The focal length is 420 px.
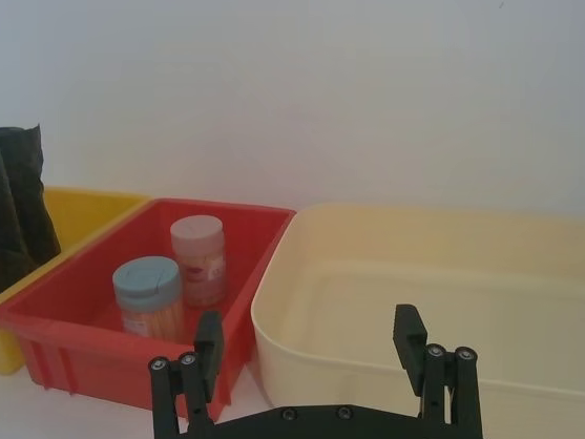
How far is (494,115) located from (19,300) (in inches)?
19.44

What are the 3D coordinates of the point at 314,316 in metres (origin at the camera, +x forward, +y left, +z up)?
(0.408, -0.021, -0.096)

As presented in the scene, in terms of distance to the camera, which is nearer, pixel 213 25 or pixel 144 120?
pixel 213 25

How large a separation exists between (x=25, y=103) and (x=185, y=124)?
24.3 centimetres

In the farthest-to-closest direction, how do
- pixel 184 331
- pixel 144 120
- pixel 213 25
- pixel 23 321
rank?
pixel 144 120, pixel 213 25, pixel 184 331, pixel 23 321

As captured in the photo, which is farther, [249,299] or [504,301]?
[504,301]

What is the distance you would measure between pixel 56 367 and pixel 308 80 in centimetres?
38.4

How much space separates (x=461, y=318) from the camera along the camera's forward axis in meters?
0.40

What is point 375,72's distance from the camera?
0.47 meters

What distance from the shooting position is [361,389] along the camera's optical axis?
24.1 cm

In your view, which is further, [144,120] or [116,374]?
[144,120]

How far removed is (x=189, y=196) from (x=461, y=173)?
358 mm

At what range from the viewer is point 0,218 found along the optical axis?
0.37 m

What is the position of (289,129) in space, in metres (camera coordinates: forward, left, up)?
(0.518, 0.004, 0.111)

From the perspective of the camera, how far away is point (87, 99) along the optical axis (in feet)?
1.83

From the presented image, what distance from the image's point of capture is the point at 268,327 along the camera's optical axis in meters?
0.33

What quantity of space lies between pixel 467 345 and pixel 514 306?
0.09 meters

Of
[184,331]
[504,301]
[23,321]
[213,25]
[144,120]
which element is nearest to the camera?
[23,321]

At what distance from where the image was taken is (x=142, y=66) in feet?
1.72

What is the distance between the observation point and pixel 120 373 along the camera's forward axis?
287 mm

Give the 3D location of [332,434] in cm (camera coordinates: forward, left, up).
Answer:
(10.4, -1.0, -5.5)

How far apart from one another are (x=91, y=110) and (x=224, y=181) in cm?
20.6

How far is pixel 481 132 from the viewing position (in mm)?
474
